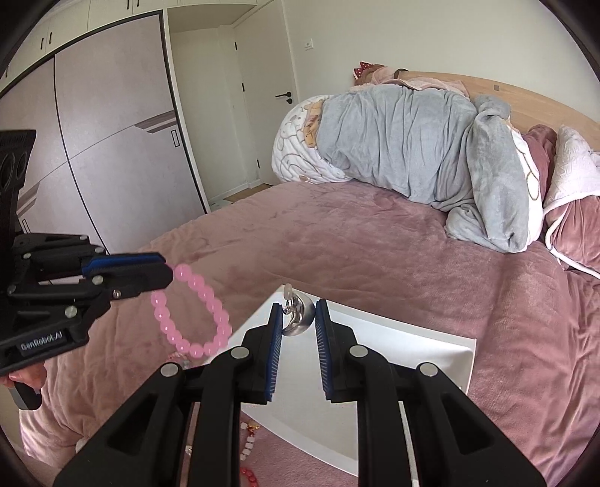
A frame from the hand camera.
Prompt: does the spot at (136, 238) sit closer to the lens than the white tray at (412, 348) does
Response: Nope

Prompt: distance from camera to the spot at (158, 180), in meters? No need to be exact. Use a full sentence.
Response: The spot at (158, 180) has a depth from the camera of 1.45 m.

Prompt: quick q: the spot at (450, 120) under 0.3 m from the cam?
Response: Nope

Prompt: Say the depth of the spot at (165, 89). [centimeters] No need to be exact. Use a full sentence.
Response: In this image, the depth of the spot at (165, 89) is roughly 119 cm.

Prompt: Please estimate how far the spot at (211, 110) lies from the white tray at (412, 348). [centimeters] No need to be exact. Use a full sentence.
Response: The white tray at (412, 348) lies at a distance from the spot at (211, 110) of about 256 cm.

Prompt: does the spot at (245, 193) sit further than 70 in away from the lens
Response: Yep

